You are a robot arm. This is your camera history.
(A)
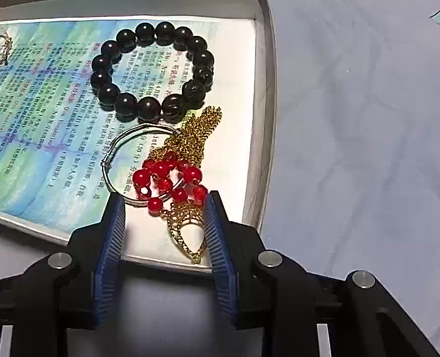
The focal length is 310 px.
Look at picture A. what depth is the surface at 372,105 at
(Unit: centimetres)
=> Depth: 18.5 centimeters.
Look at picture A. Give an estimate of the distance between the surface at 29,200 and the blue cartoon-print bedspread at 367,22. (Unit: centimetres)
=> Around 28.6 centimeters, point to point.
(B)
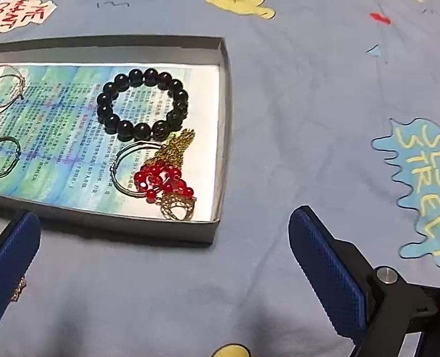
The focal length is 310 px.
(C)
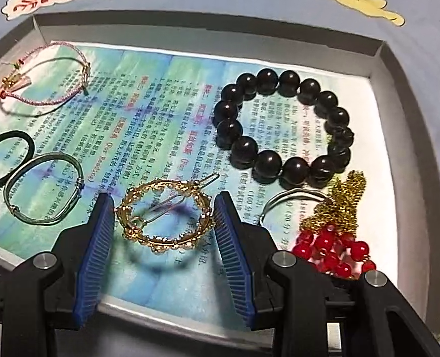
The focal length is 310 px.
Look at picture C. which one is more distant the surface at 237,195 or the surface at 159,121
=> Looks like the surface at 159,121.
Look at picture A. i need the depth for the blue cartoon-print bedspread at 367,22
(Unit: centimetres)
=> Maybe 22.1 centimeters.
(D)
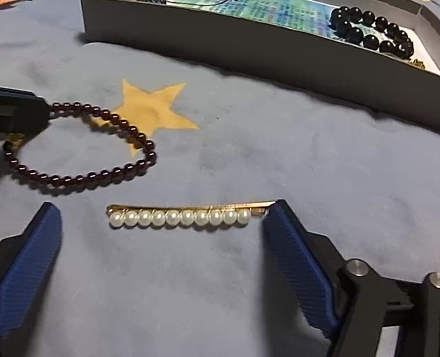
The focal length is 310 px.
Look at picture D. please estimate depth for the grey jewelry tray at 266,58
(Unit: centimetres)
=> Estimated at 16.6 centimeters.
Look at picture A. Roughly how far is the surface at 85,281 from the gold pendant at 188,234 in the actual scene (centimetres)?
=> I'd say 8.0 centimeters.
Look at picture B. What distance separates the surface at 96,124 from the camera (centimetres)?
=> 25.5 centimeters or so.
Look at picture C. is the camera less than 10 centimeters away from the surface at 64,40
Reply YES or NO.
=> NO
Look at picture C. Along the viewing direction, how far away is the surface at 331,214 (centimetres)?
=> 14.8 centimeters.
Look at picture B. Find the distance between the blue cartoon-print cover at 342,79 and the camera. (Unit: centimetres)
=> Depth: 30.6 centimeters.
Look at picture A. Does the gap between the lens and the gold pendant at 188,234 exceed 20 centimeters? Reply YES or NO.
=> NO
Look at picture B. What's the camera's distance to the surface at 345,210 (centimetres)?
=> 22.6 centimeters or so.
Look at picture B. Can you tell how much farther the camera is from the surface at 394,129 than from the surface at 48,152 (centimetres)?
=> Depth difference is 3.6 centimeters.
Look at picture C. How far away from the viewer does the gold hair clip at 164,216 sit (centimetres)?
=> Roughly 14.9 centimeters.
